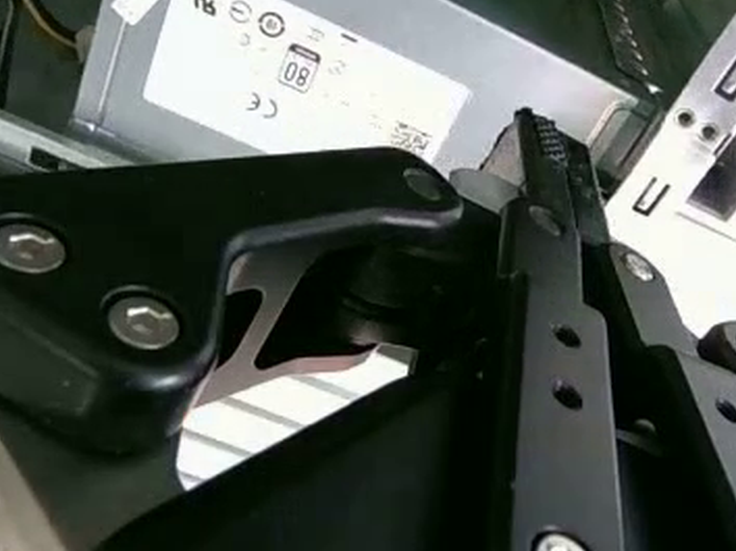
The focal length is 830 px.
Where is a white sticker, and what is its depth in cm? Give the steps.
Location: (248, 67)
Edges: (164, 26), (438, 153)
Size in pixels = sqrt((438 - 164)^2 + (153 - 26)^2) = 302 px
True size ≈ 7.7 cm
Distance = focal length * true size / size in pixels = 830 * 7.7 / 302 = 21.2 cm
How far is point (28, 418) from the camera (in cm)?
7.3
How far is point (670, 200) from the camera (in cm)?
21.5
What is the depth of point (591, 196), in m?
0.145
